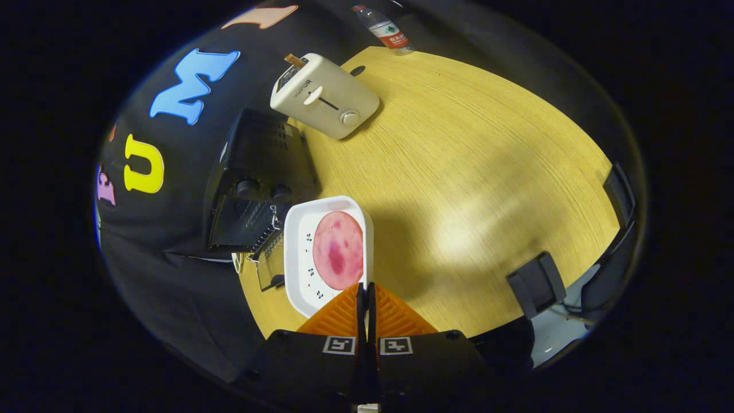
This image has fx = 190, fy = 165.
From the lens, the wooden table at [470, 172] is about 20.1 centimetres away.
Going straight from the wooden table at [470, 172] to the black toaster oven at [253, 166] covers 30.5 centimetres.
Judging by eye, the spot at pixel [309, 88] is 19.8 centimetres from the camera.
